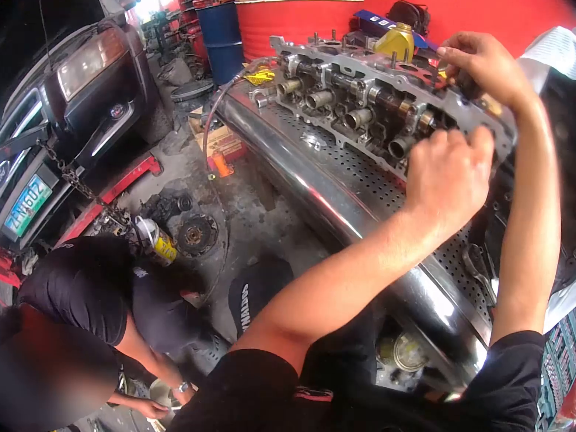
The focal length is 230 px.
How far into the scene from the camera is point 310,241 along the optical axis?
1020mm

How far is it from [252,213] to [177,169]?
2.087 ft

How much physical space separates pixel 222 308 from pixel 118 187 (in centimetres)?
95.5

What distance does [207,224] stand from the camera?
105.2 cm

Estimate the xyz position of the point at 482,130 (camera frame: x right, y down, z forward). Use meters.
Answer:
(0.182, -0.084, 0.143)

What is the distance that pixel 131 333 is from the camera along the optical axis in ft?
1.287

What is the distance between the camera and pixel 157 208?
1123mm

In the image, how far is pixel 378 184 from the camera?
380mm

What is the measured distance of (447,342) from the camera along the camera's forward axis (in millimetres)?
260

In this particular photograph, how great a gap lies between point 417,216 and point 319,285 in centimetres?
12.8

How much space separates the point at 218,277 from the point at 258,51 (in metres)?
1.039

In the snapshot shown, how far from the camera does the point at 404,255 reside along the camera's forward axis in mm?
198

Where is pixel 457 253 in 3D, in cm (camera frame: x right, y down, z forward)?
(29.1, 6.1, 30.7)

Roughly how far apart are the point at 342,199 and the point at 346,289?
0.588 feet

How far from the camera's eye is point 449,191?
0.541 ft

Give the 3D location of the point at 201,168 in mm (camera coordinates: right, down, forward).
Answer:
(-533, -292, 1301)

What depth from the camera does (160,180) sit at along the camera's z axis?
126.3cm
